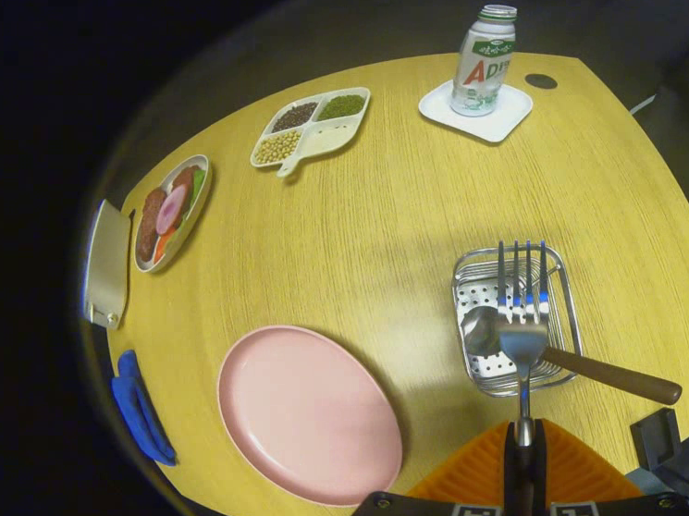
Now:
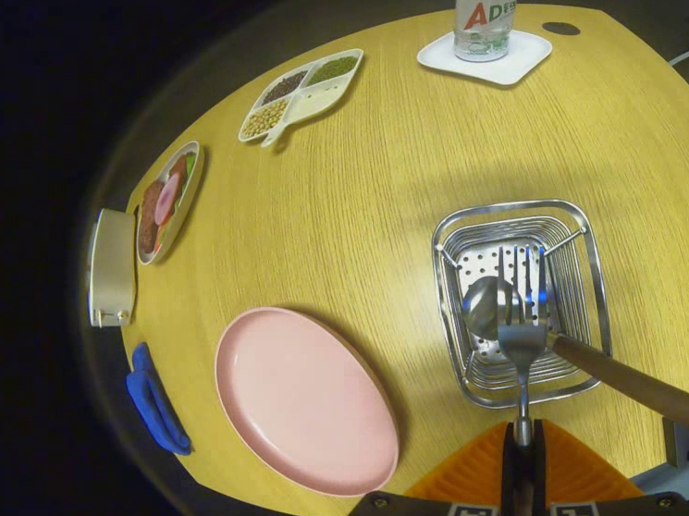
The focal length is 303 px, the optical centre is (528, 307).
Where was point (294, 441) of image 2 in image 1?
[295, 455]
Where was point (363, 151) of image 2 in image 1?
[371, 194]
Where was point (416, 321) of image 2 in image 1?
[419, 344]
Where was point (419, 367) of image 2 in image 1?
[420, 384]
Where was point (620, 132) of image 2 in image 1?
[585, 187]
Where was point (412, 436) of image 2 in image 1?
[413, 447]
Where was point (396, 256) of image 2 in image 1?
[401, 291]
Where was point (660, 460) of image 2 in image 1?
[634, 465]
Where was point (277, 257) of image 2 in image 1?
[288, 282]
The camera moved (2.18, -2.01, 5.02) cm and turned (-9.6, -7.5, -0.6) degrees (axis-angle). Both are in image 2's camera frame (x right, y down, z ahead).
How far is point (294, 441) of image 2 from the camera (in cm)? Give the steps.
In image 1: (295, 455)
Lens distortion: too large to triangulate
Depth ≈ 19.5 cm
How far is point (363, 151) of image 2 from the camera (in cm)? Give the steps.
In image 1: (371, 194)
Lens distortion: too large to triangulate
Depth ≈ 21.6 cm
